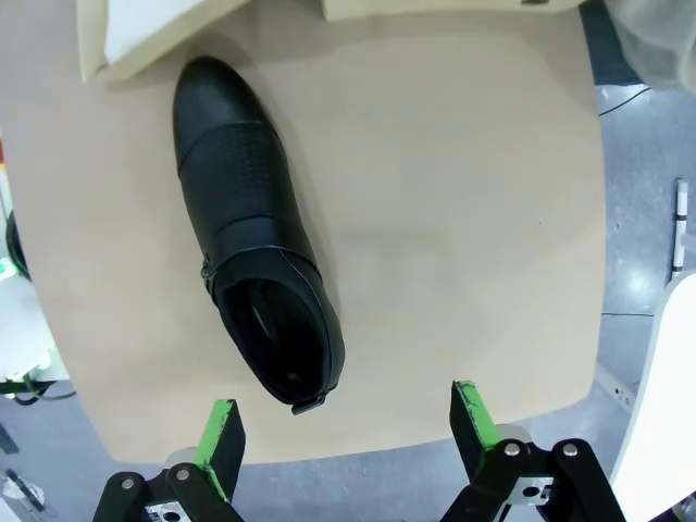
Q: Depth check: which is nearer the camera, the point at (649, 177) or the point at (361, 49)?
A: The point at (361, 49).
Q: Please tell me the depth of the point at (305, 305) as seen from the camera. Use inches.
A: About 9.8 inches.
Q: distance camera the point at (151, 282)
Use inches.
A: About 13.2 inches.
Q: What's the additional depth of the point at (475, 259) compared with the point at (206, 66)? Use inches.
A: About 3.2 inches.
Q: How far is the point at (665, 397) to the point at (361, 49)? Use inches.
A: About 22.3 inches.
